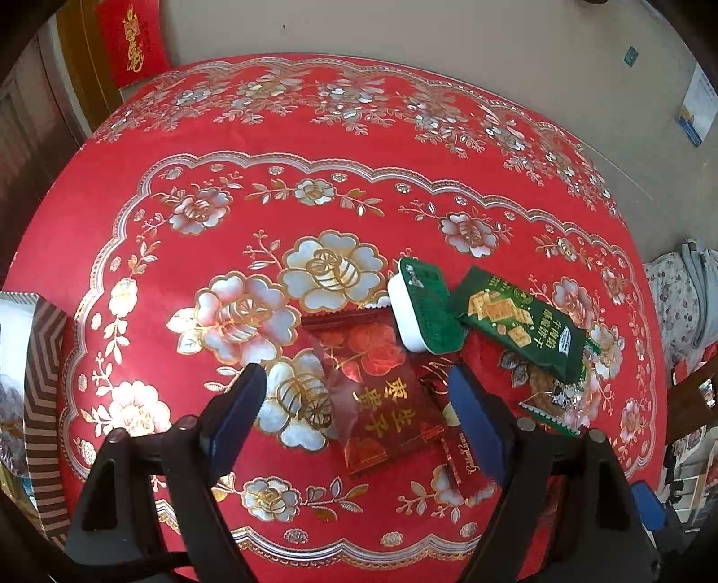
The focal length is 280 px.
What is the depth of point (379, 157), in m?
0.21
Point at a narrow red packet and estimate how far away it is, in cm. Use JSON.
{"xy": [466, 462], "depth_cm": 12.2}
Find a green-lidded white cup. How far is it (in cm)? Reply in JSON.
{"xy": [421, 309], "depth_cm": 12.9}
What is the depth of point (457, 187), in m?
0.21
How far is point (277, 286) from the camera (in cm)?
15.6
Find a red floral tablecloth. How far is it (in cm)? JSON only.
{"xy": [224, 134], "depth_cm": 20.7}
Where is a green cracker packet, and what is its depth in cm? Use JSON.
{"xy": [516, 323], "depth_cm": 14.0}
